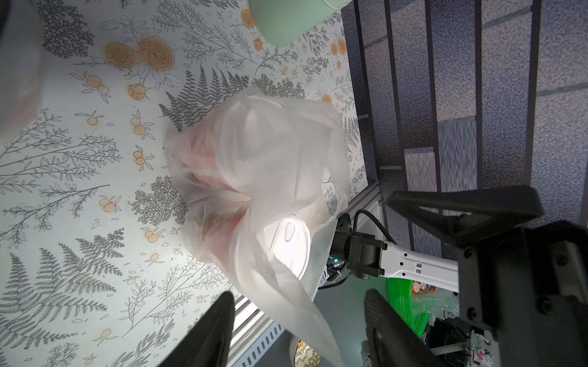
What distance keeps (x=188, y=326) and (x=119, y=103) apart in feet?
0.989

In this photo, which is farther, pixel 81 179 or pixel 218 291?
pixel 218 291

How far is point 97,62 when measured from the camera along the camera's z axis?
235 mm

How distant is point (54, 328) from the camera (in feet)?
0.713

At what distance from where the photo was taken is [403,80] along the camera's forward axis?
576 mm

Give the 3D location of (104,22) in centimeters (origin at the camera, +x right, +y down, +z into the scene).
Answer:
(-22.2, -17.3, 23.8)

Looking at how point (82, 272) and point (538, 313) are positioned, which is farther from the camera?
point (82, 272)

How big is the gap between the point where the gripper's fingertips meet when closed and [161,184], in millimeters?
266

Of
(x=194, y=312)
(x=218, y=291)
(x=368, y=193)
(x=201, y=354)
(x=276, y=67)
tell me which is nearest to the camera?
(x=201, y=354)

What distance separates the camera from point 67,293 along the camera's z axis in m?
0.223

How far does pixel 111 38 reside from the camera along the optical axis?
243mm

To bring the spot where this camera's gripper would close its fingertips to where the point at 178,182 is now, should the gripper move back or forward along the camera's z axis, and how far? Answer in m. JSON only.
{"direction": "forward", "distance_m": 0.187}

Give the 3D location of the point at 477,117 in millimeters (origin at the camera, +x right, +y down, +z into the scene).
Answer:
(435, -148, 497)

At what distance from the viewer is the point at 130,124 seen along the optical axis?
0.840ft

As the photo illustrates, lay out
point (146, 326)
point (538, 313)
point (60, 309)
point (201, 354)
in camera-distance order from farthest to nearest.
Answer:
point (146, 326) > point (60, 309) > point (538, 313) > point (201, 354)

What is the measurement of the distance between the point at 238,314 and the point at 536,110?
27.81 inches

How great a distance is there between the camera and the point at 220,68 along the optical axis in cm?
33.3

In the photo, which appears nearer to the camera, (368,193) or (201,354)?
(201,354)

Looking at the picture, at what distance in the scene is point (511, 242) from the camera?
136 millimetres

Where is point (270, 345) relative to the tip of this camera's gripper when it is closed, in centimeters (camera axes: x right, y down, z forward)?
(-5.3, 25.7, 32.1)

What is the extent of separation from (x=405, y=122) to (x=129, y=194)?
65.8 cm

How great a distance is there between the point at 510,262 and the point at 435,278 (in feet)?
0.983

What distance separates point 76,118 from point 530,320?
0.418 m

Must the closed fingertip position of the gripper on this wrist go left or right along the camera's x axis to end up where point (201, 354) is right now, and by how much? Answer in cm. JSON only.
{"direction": "left", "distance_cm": 3.0}

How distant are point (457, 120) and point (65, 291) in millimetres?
767

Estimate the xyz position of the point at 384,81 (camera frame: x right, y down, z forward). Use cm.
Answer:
(25.8, -27.9, 60.9)

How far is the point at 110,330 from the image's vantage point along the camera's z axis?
0.248 meters
